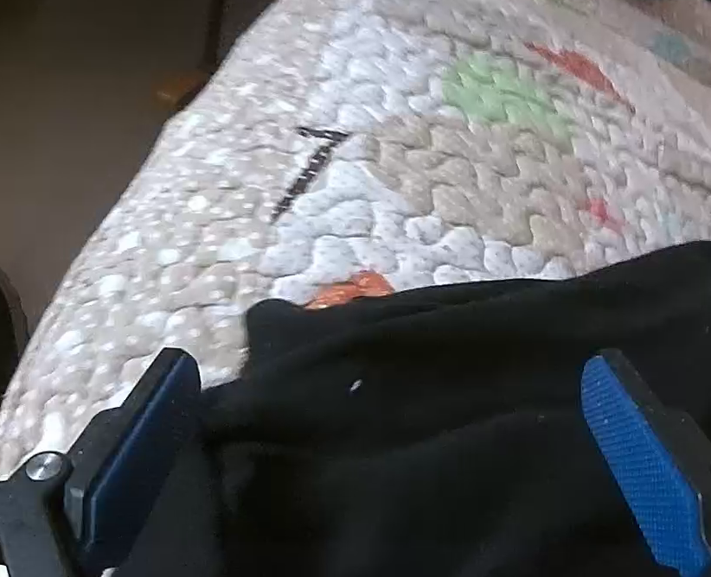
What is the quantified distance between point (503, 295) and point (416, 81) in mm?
148

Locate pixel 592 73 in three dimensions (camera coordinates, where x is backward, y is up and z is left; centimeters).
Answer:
(-36.7, 16.6, -18.8)

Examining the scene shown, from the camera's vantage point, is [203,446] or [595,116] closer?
[203,446]

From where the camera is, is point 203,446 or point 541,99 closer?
point 203,446

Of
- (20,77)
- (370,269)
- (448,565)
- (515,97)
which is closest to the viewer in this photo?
(448,565)

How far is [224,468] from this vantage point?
0.137m

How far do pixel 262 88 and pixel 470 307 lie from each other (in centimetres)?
17.0

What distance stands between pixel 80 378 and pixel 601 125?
0.335 metres

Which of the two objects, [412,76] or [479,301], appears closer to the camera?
[479,301]

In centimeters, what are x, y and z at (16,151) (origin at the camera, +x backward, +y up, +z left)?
(-54.3, 15.0, 42.0)

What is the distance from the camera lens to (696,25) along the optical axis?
19.24 inches

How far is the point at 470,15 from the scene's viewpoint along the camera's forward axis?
34.4 centimetres

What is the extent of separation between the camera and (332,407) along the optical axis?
0.147 metres

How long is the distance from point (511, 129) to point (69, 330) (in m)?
0.239

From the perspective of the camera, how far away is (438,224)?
0.215 m

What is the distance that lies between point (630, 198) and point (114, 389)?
0.953ft

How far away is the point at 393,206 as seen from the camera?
0.216 m

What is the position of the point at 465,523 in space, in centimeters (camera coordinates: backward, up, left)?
(-13.4, -6.5, -2.9)

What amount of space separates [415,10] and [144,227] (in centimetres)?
23.7

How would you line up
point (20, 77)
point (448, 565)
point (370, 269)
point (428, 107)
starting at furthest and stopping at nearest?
point (20, 77), point (428, 107), point (370, 269), point (448, 565)

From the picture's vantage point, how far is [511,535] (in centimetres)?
13.2

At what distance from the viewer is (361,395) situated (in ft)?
0.495

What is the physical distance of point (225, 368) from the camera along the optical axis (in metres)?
0.166
